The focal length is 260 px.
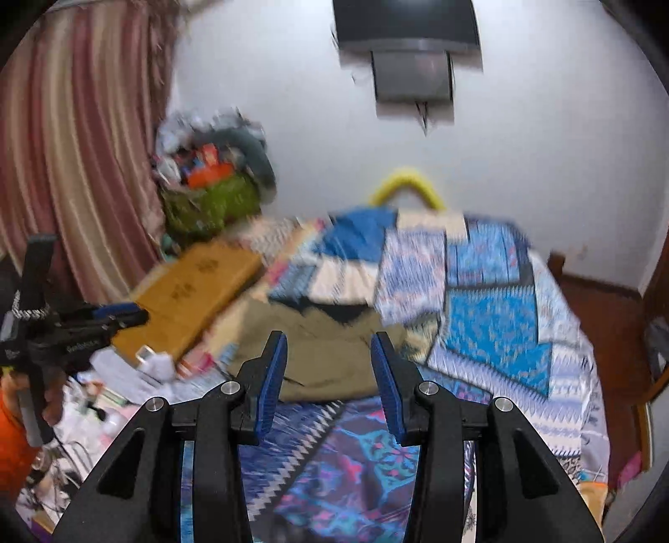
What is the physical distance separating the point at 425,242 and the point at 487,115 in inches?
38.21

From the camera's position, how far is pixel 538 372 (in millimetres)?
331

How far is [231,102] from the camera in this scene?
4.529 feet

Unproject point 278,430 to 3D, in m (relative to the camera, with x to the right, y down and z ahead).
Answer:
(-0.064, 0.200, 0.290)

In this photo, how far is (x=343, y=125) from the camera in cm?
127.9

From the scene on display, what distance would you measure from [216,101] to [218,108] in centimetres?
5.8

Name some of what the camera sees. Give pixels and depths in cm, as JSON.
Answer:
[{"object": "pants", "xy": [330, 359], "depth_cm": 39.0}]

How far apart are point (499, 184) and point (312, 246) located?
1.150 meters

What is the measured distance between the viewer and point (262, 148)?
1.459 metres

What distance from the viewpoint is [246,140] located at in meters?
1.361

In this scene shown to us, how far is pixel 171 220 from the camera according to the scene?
60.20 inches

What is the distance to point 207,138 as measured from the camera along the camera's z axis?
1332mm

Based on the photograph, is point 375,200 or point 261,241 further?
point 375,200

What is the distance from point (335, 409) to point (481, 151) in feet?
4.584

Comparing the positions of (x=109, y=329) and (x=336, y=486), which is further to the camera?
(x=336, y=486)

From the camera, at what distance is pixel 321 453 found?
0.252 meters

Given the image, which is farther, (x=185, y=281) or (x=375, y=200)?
(x=375, y=200)

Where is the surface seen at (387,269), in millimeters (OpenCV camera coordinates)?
(152, -19, 640)
